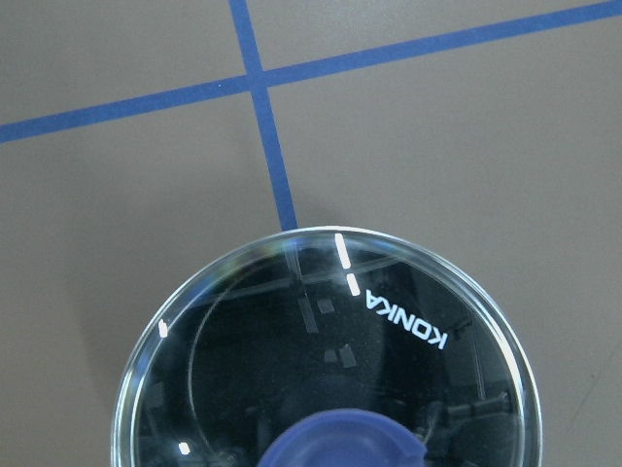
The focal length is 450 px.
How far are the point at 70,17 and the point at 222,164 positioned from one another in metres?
0.124

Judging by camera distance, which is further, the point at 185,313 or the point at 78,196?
the point at 78,196

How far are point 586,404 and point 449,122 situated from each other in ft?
0.644

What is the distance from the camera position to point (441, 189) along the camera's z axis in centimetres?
27.7

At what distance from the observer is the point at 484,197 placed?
279 millimetres

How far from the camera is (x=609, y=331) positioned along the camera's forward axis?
283 millimetres

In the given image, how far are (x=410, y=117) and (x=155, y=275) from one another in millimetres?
181

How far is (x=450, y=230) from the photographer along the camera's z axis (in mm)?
278

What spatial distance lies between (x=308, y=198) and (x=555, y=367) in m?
0.186

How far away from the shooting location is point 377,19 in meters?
0.276

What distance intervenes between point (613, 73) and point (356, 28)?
166mm

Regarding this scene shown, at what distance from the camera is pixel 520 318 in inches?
11.02

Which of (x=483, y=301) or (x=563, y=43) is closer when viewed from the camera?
(x=483, y=301)

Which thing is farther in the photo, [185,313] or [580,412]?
[580,412]

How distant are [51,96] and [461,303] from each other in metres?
0.256

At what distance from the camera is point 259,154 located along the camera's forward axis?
0.271 m

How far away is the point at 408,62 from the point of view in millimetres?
276

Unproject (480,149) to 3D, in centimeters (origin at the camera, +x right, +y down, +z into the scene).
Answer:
(10.5, -5.3, 27.9)

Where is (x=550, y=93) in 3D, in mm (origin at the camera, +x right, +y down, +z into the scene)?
(150, -89, 282)

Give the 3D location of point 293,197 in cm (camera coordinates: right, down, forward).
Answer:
(-1.1, -2.3, 27.2)

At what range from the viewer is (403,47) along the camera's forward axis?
276 mm
